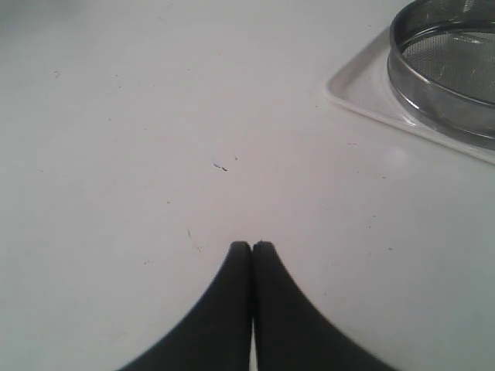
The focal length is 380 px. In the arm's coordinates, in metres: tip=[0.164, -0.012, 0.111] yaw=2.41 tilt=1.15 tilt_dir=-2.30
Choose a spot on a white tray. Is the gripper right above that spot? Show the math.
White tray: at (360, 86)
Where the gripper would land: below the picture
Gap right in the picture ≈ 0.114 m
Gap up in the picture ≈ 0.274 m
Picture right, in the arm's axes = (cos(yaw), sin(yaw)) = (cos(2.41), sin(2.41)) = (-0.744, 0.668)
Picture up, in the arm's axes = (-sin(yaw), cos(yaw)) = (-0.668, -0.744)
Move = gap right × picture right + gap up × picture up = 0.114 × (-0.744, 0.668) + 0.274 × (-0.668, -0.744) = (-0.268, -0.128) m
Goal = tip + move = (0.164, -0.012) + (-0.268, -0.128) = (-0.104, -0.140) m
Distance to move = √((-0.268)² + (-0.128)²) = 0.297 m
Lined up (within 0.02 m)? 0.297 ≥ 0.02, so no
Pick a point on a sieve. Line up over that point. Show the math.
Sieve: at (442, 39)
Where the gripper would land: below the picture
Gap right in the picture ≈ 0.216 m
Gap up in the picture ≈ 0.342 m
Picture right, in the arm's axes = (cos(yaw), sin(yaw)) = (cos(2.41), sin(2.41)) = (-0.744, 0.668)
Picture up, in the arm's axes = (-sin(yaw), cos(yaw)) = (-0.668, -0.744)
Move = gap right × picture right + gap up × picture up = 0.216 × (-0.744, 0.668) + 0.342 × (-0.668, -0.744) = (-0.389, -0.110) m
Goal = tip + move = (0.164, -0.012) + (-0.389, -0.110) = (-0.225, -0.122) m
Distance to move = √((-0.389)² + (-0.110)²) = 0.404 m
Lined up before the move (within 0.02 m)? 0.404 ≥ 0.02, so no
